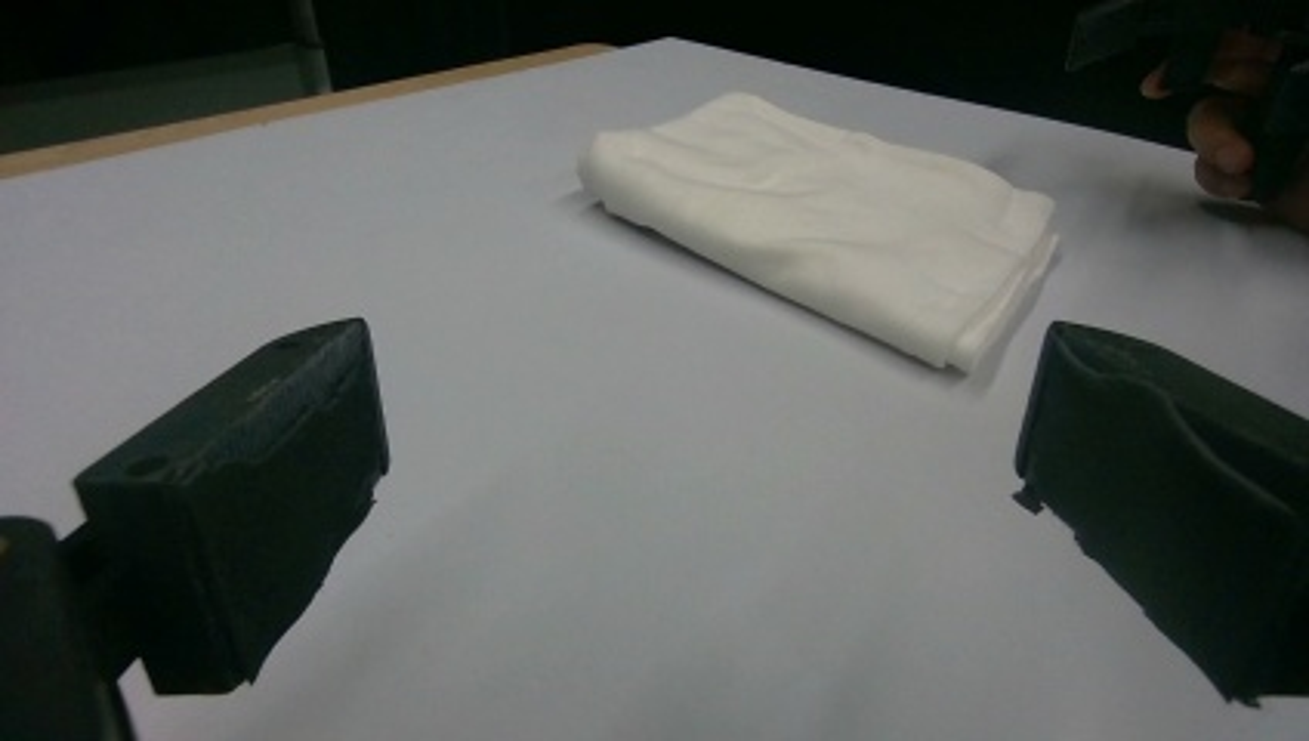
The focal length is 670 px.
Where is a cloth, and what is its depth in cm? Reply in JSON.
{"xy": [825, 217], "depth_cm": 27.8}
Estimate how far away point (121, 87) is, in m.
1.371
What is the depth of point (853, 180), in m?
0.311
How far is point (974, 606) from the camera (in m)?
0.154
